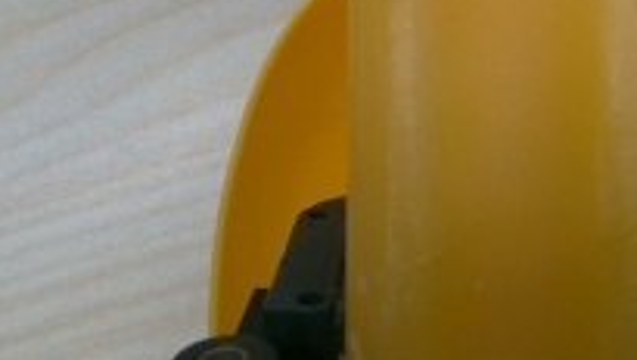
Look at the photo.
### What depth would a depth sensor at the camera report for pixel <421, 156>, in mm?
I'd say 66 millimeters.

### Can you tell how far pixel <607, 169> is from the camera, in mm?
63 millimeters.

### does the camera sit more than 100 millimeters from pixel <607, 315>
no

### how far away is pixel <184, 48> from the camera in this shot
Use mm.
Depth: 180 millimeters.

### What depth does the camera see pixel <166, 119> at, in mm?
The camera is 177 millimeters from pixel <166, 119>.

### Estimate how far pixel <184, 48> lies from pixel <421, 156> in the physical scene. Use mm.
It's about 126 millimeters.

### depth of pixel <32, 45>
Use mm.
Close to 183 millimeters.

